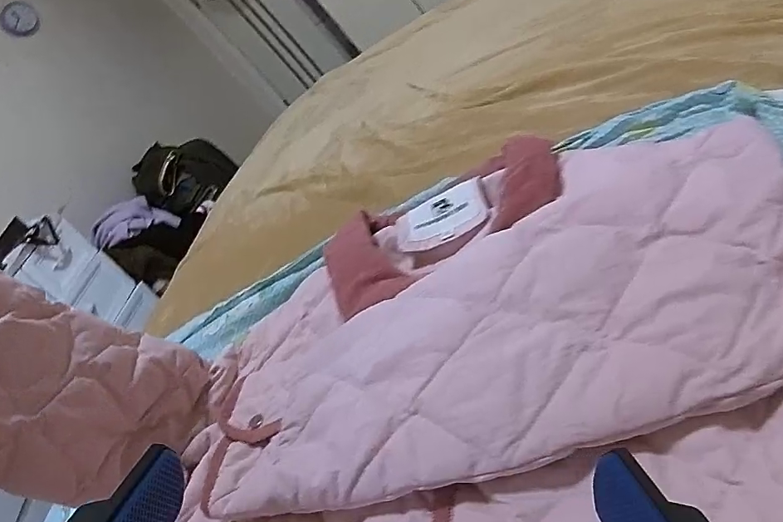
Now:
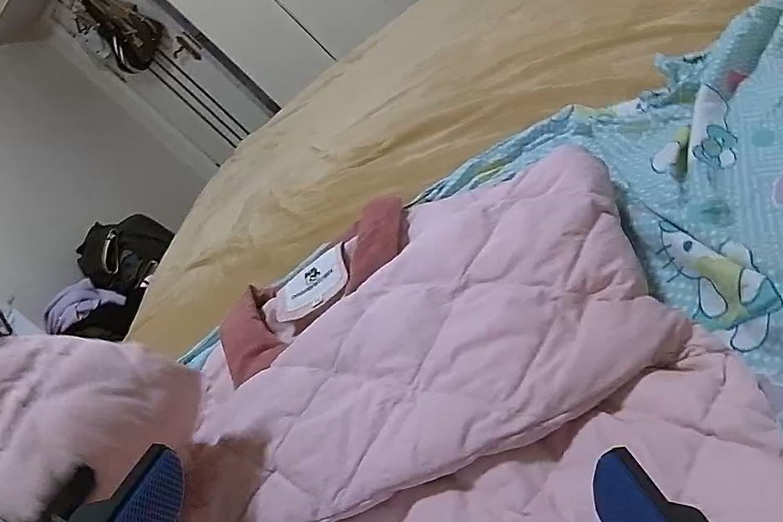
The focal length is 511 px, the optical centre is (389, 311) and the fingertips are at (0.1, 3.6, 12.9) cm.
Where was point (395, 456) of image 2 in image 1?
[591, 409]
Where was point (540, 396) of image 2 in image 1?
[759, 358]
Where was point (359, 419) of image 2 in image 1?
[538, 364]
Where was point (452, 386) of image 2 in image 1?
[657, 337]
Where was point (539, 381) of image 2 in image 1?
[757, 343]
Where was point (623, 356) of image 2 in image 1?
out of view
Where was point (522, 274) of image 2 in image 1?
[725, 232]
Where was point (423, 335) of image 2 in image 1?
[613, 280]
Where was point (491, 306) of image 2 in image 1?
[697, 259]
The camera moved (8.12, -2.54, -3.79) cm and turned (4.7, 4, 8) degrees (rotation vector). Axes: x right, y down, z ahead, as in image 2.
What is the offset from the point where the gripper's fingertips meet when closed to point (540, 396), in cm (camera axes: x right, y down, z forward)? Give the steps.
Match in image 1: (759, 358)
Lens distortion: too large to triangulate
Depth by eye ≈ 23.1 cm
Right of the camera ≈ 7.1 cm
Down from the camera ≈ 4.0 cm
From the fingertips = (right, down, depth) - fingertips = (7.1, 4.0, 23.1) - (0.1, 3.6, 12.9) = (7.0, 0.4, 10.2) cm
Is that point where the fingertips would close? no
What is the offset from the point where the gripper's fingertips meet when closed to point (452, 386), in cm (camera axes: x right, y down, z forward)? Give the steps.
Match in image 1: (657, 337)
Lens distortion: too large to triangulate
Depth by eye ≈ 26.6 cm
Right of the camera = (x - centre x) · depth / focal length = (452 - 389) · 26.6 / 511 = 3.3 cm
Down from the camera = (y - centre y) · depth / focal length = (386 - 311) · 26.6 / 511 = 3.9 cm
From the fingertips = (right, down, depth) - fingertips = (3.3, 3.9, 26.6) - (0.1, 3.6, 12.9) = (3.2, 0.3, 13.7) cm
Is that point where the fingertips would close? no
